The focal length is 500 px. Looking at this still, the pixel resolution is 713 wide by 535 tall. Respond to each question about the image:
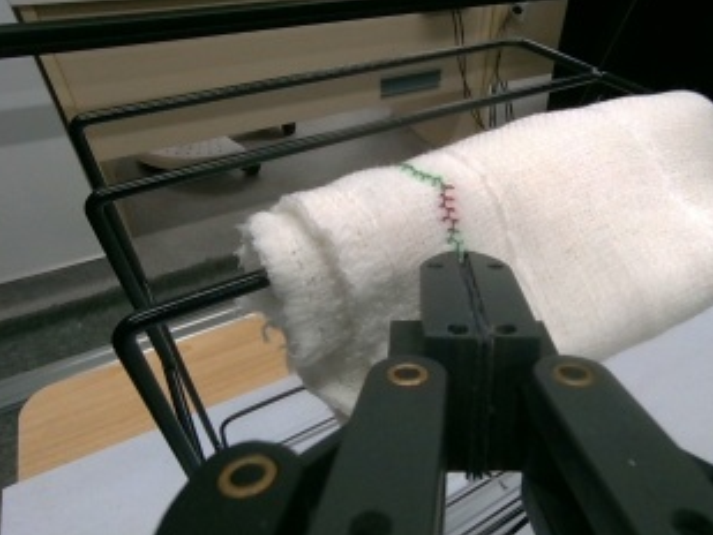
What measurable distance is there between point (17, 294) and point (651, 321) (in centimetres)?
153.1

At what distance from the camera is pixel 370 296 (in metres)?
0.100

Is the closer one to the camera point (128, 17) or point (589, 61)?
point (128, 17)

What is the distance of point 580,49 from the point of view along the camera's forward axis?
4.411 feet

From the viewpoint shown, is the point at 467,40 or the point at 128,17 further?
the point at 467,40

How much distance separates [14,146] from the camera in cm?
114.9

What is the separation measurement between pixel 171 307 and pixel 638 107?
128mm

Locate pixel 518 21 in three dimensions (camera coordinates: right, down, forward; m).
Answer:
(0.506, -0.770, 1.512)

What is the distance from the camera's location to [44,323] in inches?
51.82

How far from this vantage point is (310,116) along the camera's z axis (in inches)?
56.92

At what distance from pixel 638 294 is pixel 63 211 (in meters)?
1.395

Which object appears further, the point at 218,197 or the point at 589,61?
the point at 218,197

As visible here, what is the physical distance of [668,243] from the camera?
4.57 inches

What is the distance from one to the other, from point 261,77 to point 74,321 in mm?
774

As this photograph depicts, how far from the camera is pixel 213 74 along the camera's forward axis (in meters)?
1.271

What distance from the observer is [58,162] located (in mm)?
1204

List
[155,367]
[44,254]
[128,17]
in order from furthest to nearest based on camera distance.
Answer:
[44,254]
[128,17]
[155,367]

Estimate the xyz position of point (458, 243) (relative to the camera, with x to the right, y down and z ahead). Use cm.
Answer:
(2.2, -0.5, 10.6)

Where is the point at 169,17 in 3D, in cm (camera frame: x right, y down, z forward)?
(-30.3, -41.0, 85.0)

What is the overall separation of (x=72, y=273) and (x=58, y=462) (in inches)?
44.02

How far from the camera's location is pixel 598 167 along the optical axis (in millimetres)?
122

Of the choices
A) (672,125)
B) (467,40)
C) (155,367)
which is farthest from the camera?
(467,40)

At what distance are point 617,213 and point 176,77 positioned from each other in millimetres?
1300
